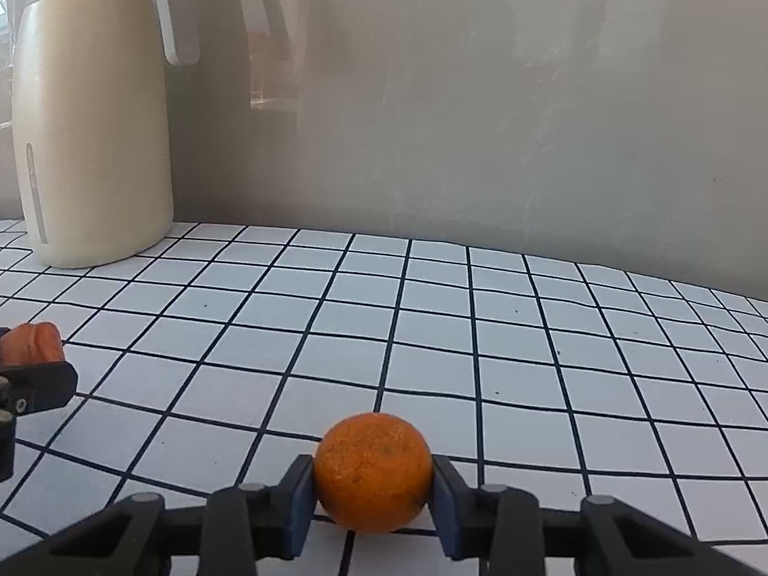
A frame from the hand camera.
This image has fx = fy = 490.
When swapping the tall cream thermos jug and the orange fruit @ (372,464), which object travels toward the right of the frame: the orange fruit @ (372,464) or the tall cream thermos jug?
The tall cream thermos jug
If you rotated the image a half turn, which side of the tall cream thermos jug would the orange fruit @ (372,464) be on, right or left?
Left
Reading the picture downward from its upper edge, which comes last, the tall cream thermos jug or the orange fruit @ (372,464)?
The orange fruit
